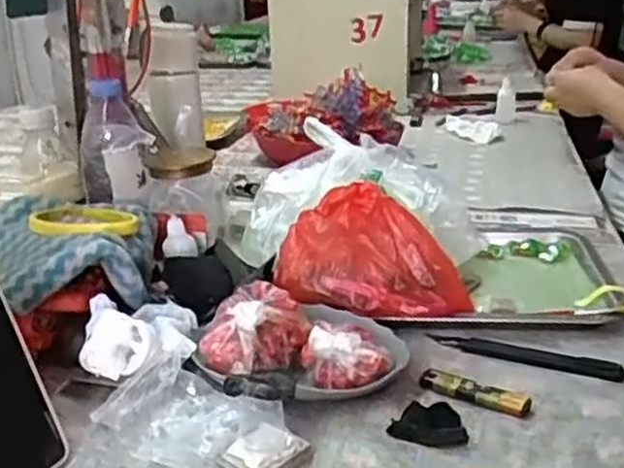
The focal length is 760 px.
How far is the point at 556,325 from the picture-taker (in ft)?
2.090

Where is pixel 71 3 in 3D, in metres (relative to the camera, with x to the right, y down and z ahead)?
(-0.267, -0.255, 0.834)

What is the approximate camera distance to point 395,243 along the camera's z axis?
2.099 feet

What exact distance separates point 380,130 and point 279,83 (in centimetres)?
67.2

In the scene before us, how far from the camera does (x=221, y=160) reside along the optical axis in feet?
4.064

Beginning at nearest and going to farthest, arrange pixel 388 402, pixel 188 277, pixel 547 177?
1. pixel 388 402
2. pixel 188 277
3. pixel 547 177

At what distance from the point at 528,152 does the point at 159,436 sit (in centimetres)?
84.9

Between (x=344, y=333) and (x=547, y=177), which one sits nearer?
(x=344, y=333)

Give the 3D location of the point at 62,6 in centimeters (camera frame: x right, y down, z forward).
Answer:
(-27.6, -25.2, 83.4)

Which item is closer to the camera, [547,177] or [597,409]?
[597,409]

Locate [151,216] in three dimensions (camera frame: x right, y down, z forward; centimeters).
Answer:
(-15.3, -1.7, 71.8)

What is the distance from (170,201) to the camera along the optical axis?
72.2 centimetres

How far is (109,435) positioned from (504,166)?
789mm

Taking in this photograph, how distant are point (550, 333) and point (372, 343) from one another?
160 mm

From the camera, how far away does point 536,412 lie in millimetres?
538

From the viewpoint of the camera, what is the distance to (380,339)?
23.53 inches

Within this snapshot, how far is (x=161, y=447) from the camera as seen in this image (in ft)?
1.662

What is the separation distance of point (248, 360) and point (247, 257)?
194mm

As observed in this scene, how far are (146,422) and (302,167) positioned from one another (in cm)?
37.7

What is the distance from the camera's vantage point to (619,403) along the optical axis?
1.785ft

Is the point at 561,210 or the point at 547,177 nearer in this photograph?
the point at 561,210

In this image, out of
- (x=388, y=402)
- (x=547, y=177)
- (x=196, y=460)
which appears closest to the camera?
(x=196, y=460)

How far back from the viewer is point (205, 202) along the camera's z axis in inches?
29.04
